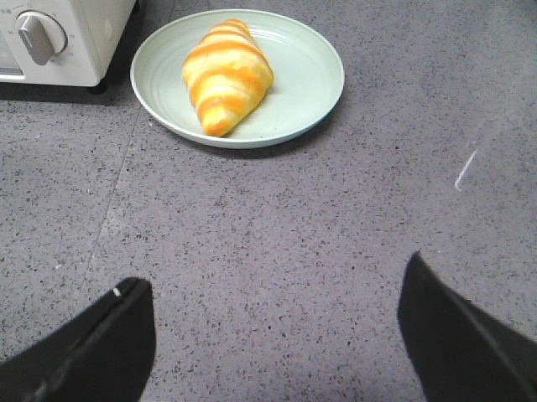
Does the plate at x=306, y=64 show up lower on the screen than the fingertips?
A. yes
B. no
B
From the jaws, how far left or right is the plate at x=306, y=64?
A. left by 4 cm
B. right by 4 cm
B
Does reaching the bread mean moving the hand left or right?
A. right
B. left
B
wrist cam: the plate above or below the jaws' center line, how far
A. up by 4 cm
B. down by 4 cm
A
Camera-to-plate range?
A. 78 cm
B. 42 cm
B
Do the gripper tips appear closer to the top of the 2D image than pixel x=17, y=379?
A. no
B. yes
B
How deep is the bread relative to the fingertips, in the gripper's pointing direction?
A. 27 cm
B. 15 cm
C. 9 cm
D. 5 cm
A
